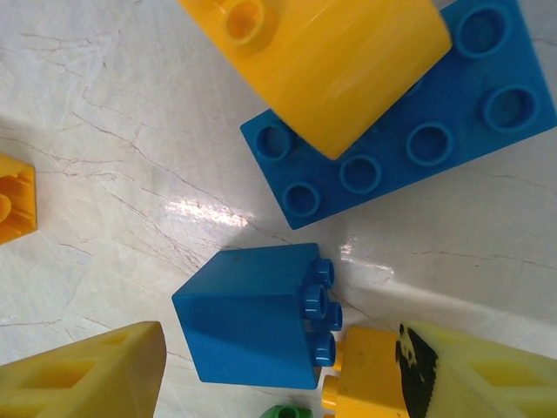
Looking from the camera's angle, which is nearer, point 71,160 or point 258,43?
point 258,43

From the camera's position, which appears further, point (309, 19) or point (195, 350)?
point (195, 350)

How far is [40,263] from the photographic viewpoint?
16.2cm

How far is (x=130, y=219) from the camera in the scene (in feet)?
0.447

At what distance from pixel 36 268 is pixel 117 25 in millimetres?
122

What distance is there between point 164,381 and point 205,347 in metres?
0.076

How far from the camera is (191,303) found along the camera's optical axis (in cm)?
10.1

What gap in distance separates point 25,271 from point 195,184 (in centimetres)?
11.3

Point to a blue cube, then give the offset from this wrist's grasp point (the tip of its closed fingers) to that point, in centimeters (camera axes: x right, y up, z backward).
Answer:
[252,318], offset (-0.8, 0.5, -0.3)

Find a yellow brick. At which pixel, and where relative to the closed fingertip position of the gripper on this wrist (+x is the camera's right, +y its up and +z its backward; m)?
[370, 374], offset (0.028, -0.015, -0.011)

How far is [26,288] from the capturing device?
0.172 meters

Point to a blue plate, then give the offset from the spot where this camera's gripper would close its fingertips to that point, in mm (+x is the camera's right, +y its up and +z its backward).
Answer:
(409,131), offset (29, 53, 17)

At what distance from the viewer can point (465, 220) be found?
3.86 inches

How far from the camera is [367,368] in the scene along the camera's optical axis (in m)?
0.105

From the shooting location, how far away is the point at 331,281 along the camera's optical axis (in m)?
0.108

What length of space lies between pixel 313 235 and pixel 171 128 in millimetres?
61

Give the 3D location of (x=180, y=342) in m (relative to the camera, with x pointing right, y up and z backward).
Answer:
(-0.041, -0.058, -0.150)

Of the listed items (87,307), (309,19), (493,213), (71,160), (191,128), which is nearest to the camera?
(309,19)

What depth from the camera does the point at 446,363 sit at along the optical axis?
67 millimetres

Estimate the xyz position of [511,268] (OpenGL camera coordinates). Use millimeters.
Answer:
(69, -17, -98)
